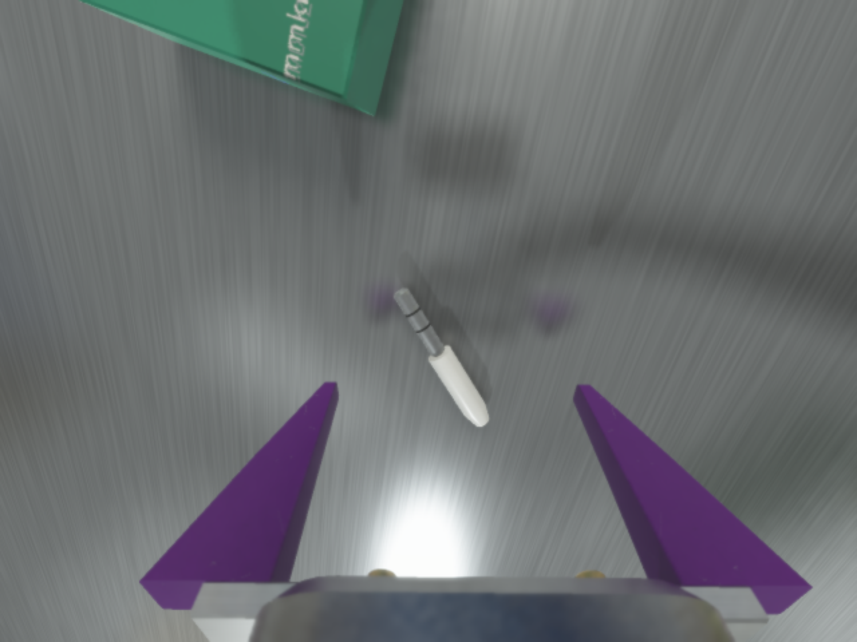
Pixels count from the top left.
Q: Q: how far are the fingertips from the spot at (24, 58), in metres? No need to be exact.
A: Around 0.19 metres to the spot at (24, 58).
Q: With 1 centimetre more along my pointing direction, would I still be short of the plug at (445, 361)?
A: Yes
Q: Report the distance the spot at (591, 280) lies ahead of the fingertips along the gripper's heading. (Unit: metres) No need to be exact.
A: The spot at (591, 280) is 0.03 metres ahead.
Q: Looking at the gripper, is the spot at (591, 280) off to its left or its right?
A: I'm going with right.
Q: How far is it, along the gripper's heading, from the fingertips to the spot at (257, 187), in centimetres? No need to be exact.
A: Around 5 centimetres forward.
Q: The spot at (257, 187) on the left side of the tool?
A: Yes
